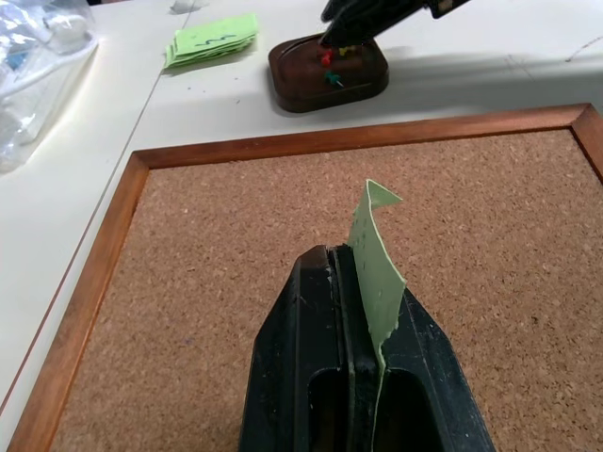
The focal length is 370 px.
Which is at a greater distance from the camera, pixel column 468, row 126 or pixel column 122, row 425?
Pixel column 468, row 126

farther from camera: pixel column 440, row 214 or pixel column 350, row 250?
Pixel column 440, row 214

Pixel column 547, row 379: more than 30 cm from the lens or not? Return a boolean.
False

camera to pixel column 124, row 128 distance pls
Round it.
31 cm

So how far is pixel column 122, row 425 from pixel column 124, row 128? Round it.
24 cm

Estimate the real-world distance between pixel column 350, row 250 and pixel column 37, row 331. Round it.
20 cm

I'd like the distance from the camera to pixel column 37, row 331. Round it.
20 cm

Now find how far pixel column 468, row 126 is from pixel column 547, row 379. Round it.
15 cm

